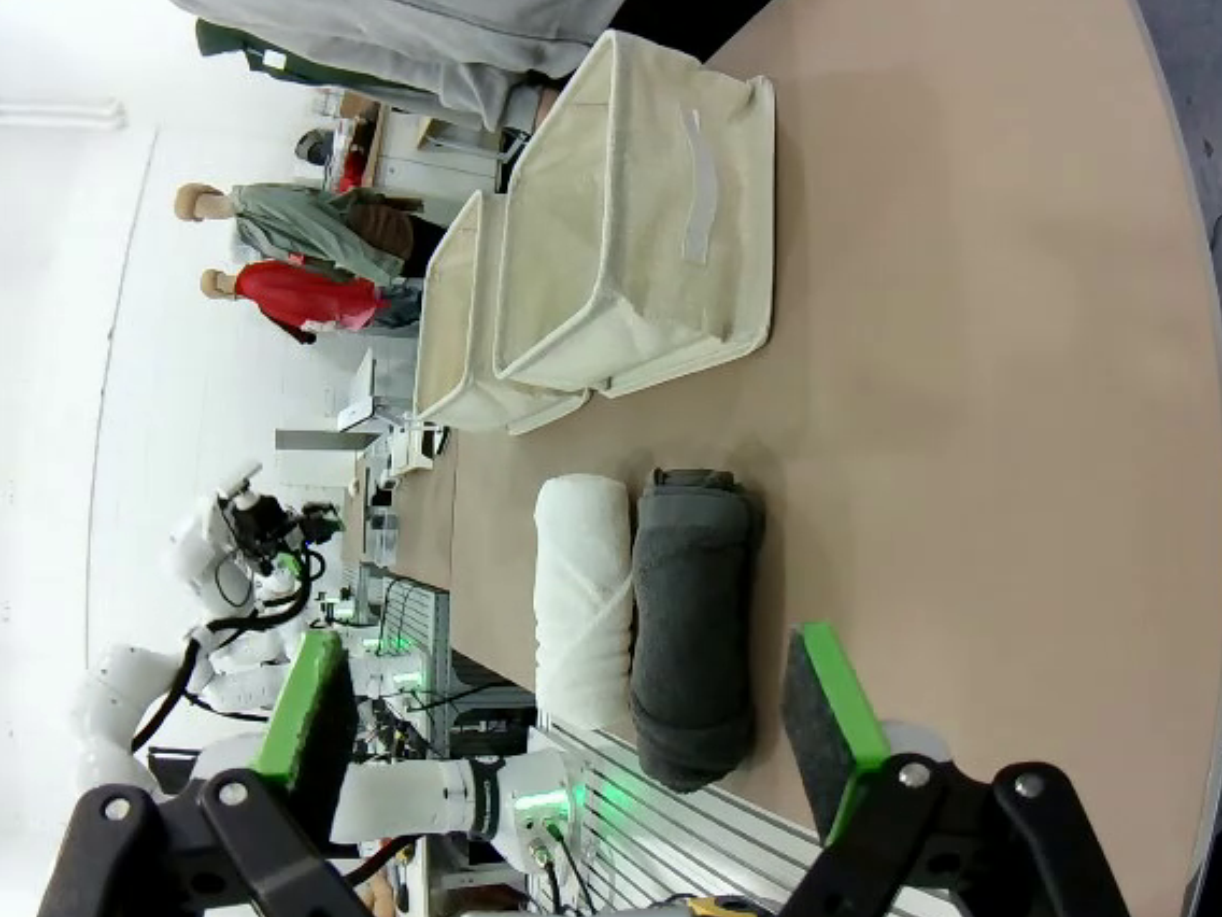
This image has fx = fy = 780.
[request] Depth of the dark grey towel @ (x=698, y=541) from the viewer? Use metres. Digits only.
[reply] 0.485
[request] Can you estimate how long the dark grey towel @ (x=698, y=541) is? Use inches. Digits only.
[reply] 8.4
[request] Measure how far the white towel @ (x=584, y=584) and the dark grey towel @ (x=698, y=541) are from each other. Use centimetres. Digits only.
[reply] 18.0
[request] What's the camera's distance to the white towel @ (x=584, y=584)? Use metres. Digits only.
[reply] 0.641
